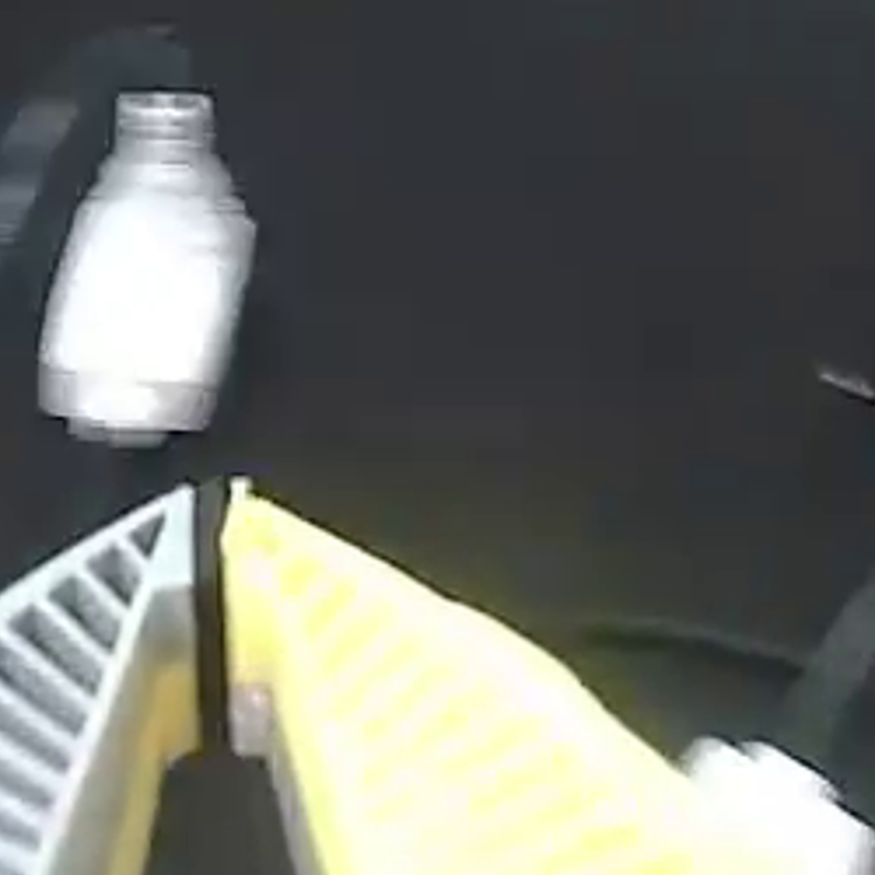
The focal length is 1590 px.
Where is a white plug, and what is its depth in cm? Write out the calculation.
Pixel: (141, 309)
Opposite edges: (113, 443), (191, 95)
Apparent size = √((191 − 113)² + (443 − 95)²) = 357 px
Physical size ≈ 6.9 cm
Distance from the camera = focal length × physical size / apparent size = 1590 × 6.9 / 357 = 30.7 cm
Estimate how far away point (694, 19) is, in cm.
43.1
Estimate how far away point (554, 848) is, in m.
0.085
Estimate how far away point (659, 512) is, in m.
0.313
